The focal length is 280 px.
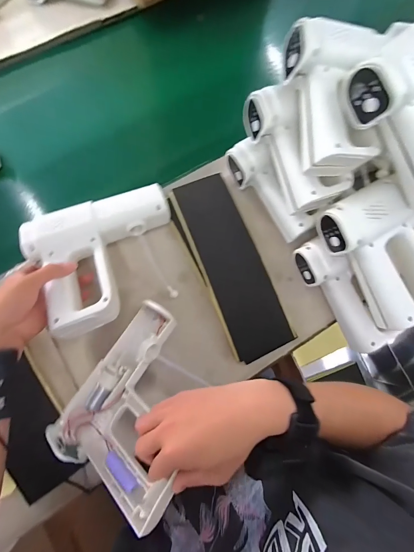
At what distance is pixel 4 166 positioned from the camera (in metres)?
0.525

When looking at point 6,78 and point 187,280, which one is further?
point 6,78

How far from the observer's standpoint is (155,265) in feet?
1.467

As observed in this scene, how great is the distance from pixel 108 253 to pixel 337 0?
1159mm

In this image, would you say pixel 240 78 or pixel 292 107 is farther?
pixel 240 78

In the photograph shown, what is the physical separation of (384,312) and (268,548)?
0.293 m

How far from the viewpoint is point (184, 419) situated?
0.889 feet

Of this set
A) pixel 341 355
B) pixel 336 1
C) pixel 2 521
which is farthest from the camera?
pixel 341 355

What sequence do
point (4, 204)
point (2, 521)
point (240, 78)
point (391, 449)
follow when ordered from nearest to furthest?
point (391, 449), point (2, 521), point (4, 204), point (240, 78)

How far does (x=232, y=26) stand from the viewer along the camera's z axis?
63.5cm

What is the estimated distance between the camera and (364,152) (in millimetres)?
332

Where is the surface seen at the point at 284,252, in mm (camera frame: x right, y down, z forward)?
(130, -40, 471)

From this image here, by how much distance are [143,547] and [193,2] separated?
1.002 metres

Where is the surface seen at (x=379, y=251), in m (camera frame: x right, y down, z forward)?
(0.224, -0.033, 0.368)

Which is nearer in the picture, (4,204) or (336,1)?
(4,204)

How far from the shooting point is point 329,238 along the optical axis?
386 millimetres

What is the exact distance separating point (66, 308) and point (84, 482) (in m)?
0.245

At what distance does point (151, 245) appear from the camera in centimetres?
44.9

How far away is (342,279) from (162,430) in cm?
32.3

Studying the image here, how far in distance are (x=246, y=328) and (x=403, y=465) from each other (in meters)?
0.236

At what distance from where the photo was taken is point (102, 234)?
418mm

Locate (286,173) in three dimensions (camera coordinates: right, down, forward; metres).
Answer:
(0.112, -0.146, 0.401)

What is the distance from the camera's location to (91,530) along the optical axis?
2.372 feet
